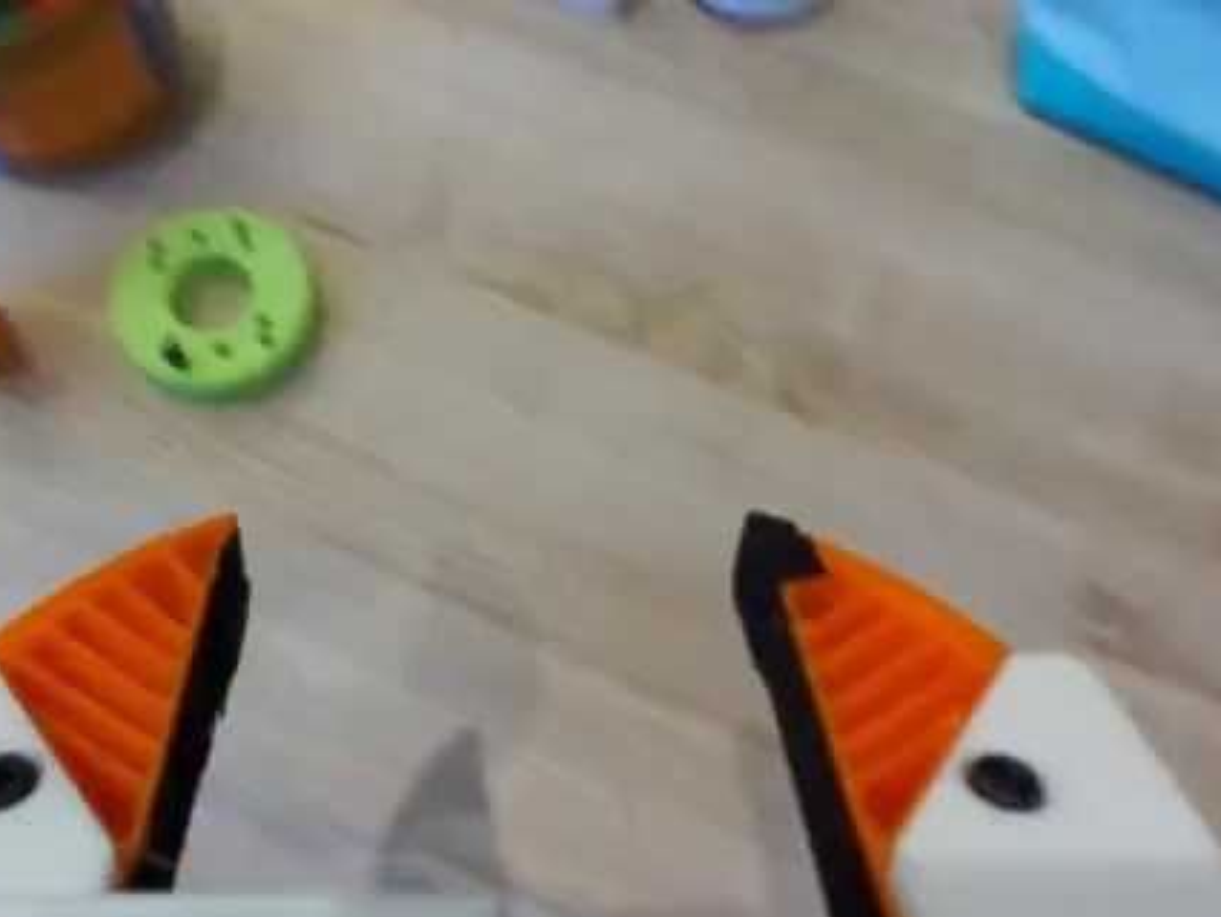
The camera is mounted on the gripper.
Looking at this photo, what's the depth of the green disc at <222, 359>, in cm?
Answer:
Somewhere near 44.9 cm.
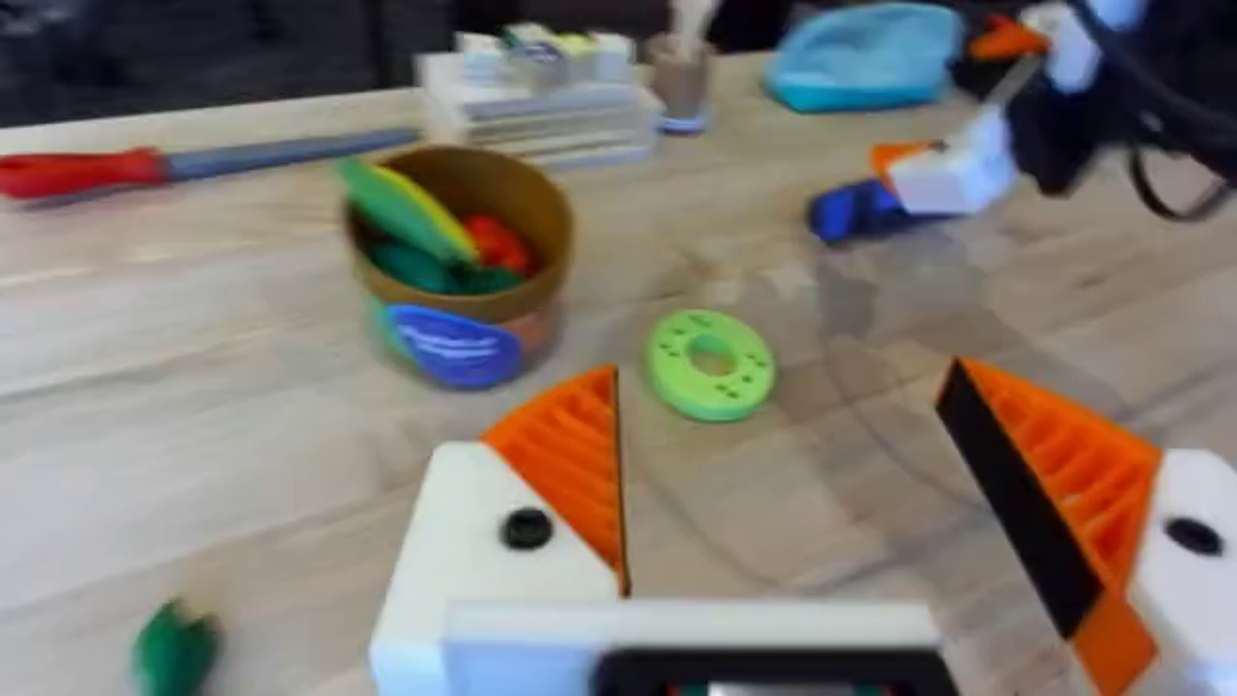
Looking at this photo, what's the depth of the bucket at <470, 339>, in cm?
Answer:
Somewhere near 40.9 cm.
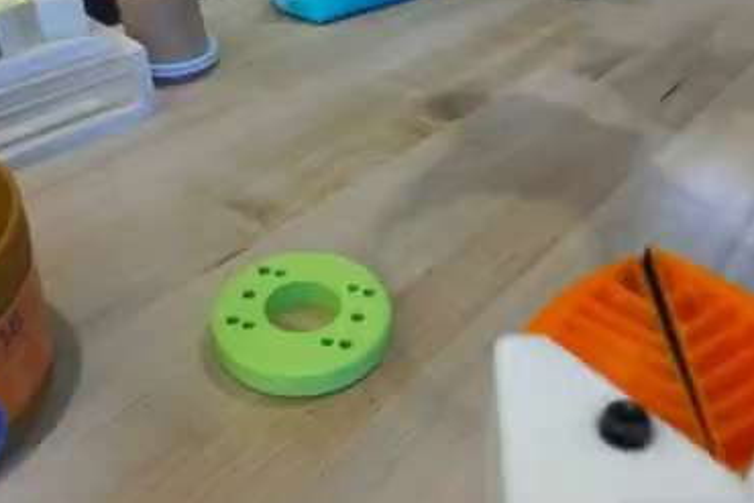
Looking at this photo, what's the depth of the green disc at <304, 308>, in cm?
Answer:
Somewhere near 39.1 cm.
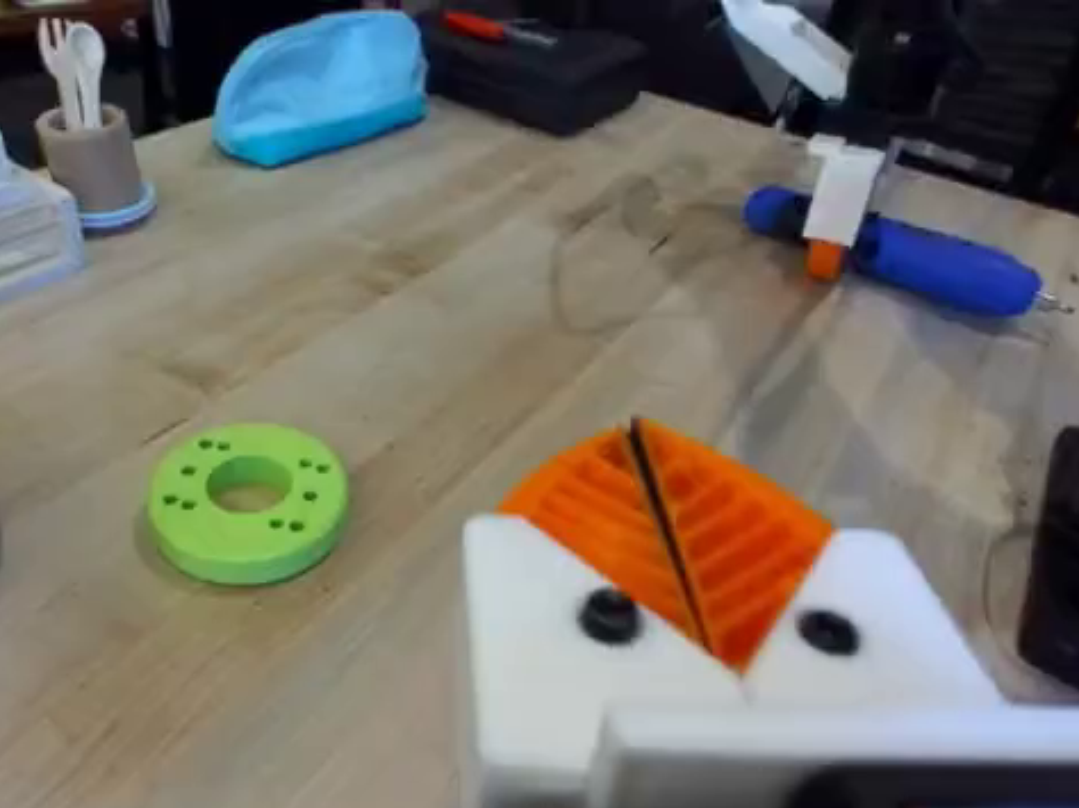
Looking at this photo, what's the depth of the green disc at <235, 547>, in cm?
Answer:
Somewhere near 34.4 cm.
